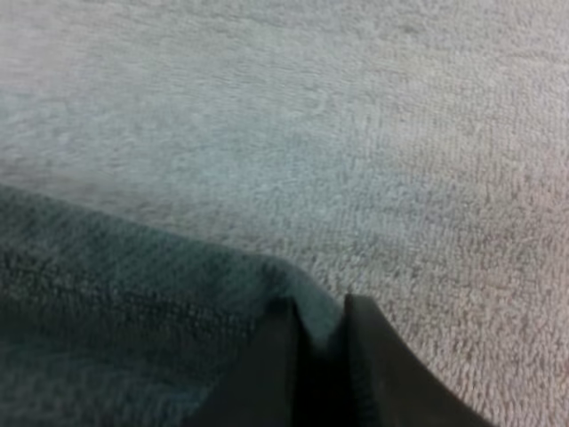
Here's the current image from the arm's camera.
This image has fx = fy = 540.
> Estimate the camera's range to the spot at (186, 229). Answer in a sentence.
It's about 19.8 centimetres away.
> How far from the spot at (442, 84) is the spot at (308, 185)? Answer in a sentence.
My estimate is 6.6 centimetres.
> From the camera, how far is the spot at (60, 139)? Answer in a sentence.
The spot at (60, 139) sits about 21.3 centimetres away.
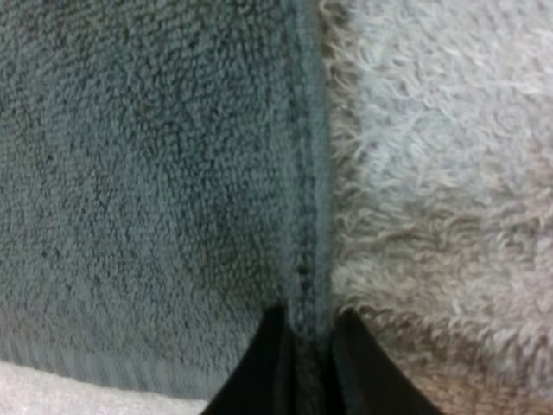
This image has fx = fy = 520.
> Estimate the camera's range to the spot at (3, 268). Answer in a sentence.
It's about 16.5 centimetres away.
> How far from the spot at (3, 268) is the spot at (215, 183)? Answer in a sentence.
My estimate is 8.7 centimetres.
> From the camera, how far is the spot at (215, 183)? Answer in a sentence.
The spot at (215, 183) sits about 12.1 centimetres away.
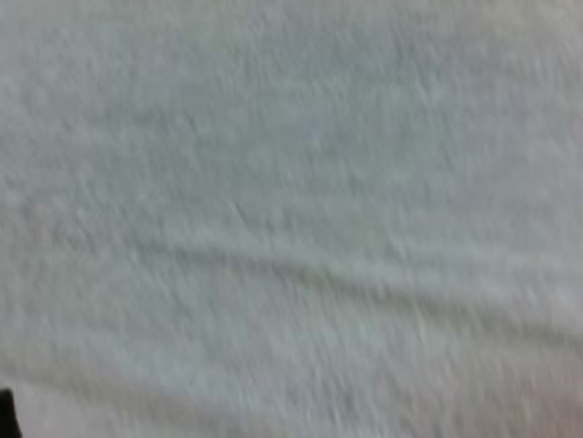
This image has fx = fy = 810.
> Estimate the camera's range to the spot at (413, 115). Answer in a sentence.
It's about 36.2 centimetres away.
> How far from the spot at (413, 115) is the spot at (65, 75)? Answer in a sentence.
My estimate is 18.8 centimetres.
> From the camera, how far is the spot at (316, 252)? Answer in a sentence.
The spot at (316, 252) sits about 35.9 centimetres away.
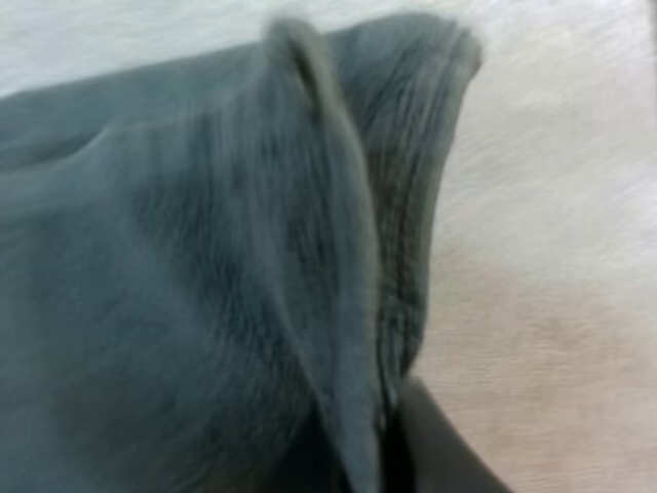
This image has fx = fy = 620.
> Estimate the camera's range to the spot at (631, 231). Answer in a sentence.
It's about 24.1 centimetres away.
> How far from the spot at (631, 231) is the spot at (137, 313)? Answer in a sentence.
My estimate is 18.4 centimetres.
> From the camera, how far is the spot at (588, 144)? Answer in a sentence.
The spot at (588, 144) sits about 24.1 centimetres away.
